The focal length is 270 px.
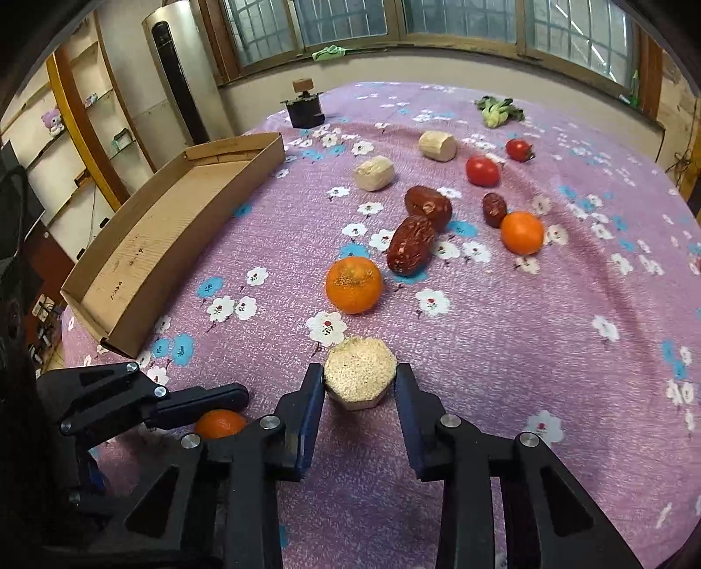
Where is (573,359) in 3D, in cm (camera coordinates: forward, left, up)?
(11.7, -12.5, -3.4)

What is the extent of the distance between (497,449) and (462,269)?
12.3cm

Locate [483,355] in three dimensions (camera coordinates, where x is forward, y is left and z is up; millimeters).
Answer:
(132, -67, -29)

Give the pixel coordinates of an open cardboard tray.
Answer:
[110,280]

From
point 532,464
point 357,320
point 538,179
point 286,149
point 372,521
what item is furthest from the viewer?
point 286,149

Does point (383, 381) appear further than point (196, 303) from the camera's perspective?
No

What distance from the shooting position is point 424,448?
0.069 metres

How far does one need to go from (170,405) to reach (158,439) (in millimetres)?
56

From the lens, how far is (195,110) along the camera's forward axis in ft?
3.932

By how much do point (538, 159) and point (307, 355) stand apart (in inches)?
13.55

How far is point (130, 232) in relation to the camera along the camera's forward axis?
270 mm

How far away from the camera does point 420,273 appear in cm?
17.0

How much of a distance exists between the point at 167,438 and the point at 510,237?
26.2 cm

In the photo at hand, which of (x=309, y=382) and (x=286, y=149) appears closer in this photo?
(x=309, y=382)

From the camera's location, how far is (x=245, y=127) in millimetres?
1653

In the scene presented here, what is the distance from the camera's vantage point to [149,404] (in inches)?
3.84

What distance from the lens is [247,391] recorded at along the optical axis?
0.432ft

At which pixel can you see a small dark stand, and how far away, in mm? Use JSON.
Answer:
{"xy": [305, 110], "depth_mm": 354}

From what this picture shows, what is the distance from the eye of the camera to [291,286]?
0.178 meters

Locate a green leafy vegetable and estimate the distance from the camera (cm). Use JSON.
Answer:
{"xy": [497, 110], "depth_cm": 31.4}

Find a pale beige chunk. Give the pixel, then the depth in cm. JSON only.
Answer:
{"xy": [360, 377], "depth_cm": 11.1}
